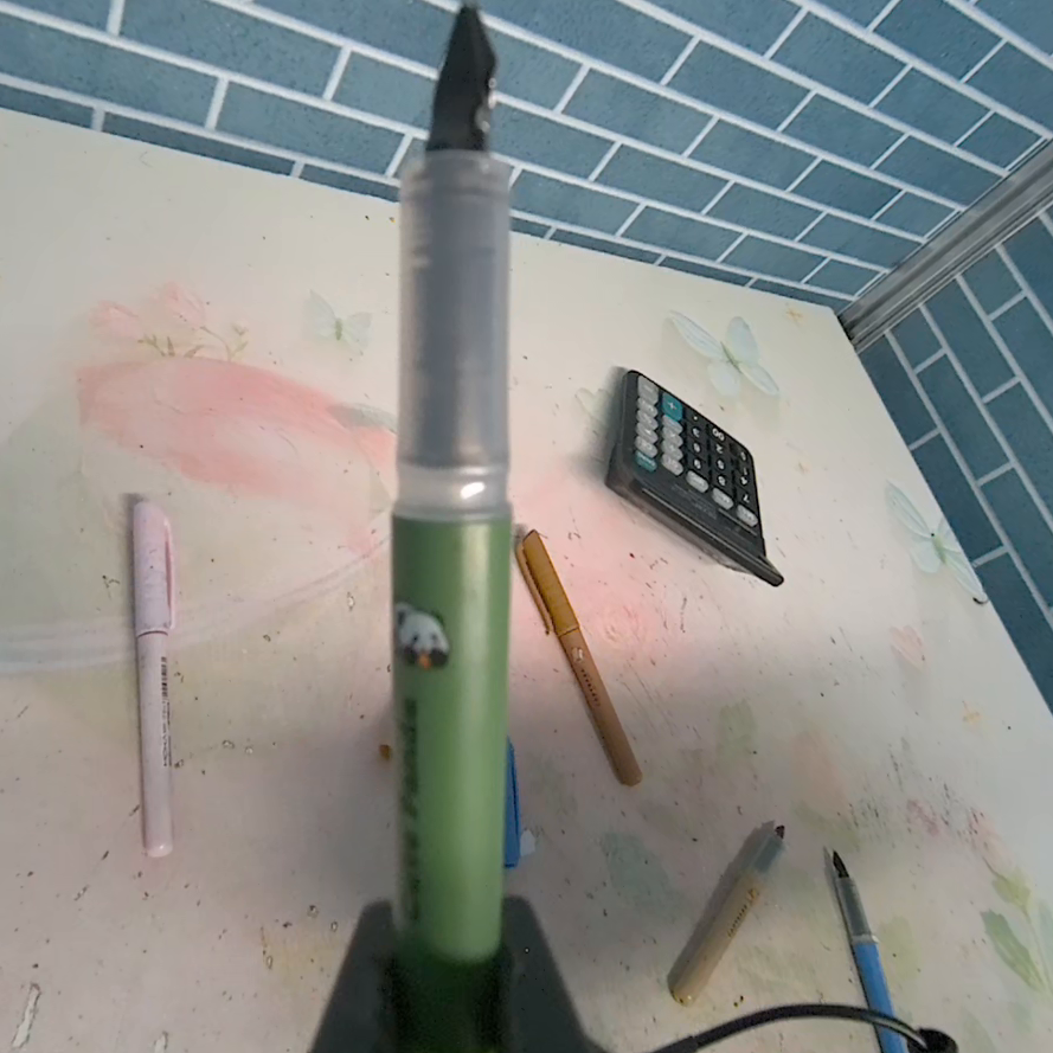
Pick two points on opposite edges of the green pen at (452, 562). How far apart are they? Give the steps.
Real size ~ 1.1 cm
Opposite edges: (391, 562), (511, 562)
Size in the image = 511 - 391 = 120 px
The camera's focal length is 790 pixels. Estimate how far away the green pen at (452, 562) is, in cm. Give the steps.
Distance from the camera = focal length * real size / size in the image = 790 * 1.1 / 120 = 7.2 cm
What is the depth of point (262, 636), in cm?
36.6
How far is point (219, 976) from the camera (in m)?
0.296
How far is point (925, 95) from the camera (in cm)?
61.7
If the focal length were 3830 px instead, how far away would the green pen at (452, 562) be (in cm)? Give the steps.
Distance from the camera = focal length * real size / size in the image = 3830 * 1.1 / 120 = 35.1 cm
